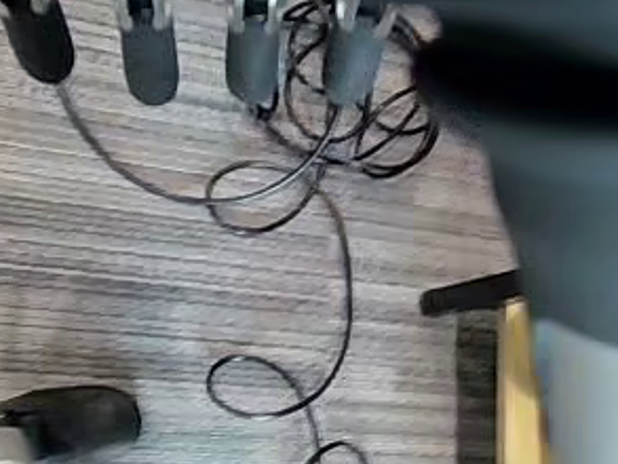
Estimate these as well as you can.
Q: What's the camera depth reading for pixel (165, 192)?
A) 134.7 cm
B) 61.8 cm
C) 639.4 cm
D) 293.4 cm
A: B)
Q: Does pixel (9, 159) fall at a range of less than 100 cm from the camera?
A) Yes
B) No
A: A)
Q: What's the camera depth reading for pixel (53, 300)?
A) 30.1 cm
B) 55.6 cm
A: B)
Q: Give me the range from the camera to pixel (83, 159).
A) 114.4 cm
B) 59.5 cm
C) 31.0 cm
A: B)
